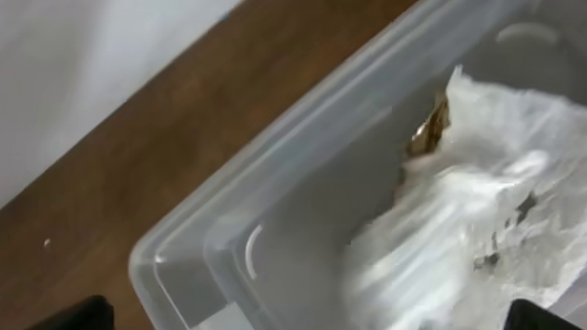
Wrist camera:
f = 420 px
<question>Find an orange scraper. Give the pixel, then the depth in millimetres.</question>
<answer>Orange scraper not visible</answer>
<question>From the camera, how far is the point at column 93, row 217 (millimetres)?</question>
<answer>358 millimeters</answer>
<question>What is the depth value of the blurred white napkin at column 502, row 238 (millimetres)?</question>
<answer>241 millimeters</answer>
